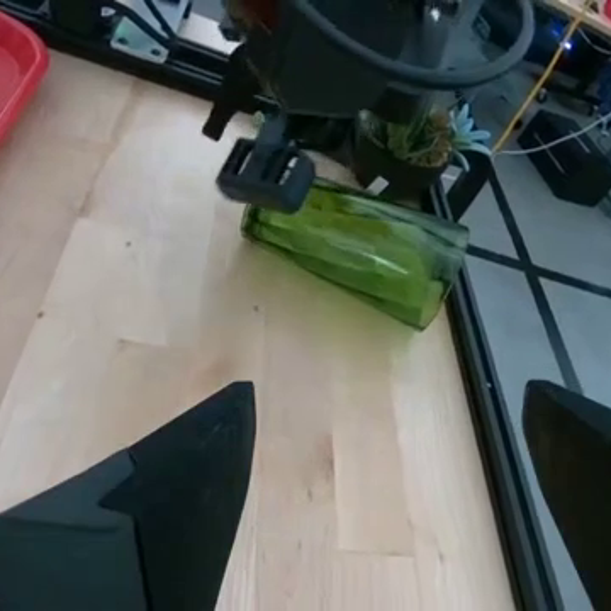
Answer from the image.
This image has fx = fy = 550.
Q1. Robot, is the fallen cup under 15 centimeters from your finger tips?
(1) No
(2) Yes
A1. 1

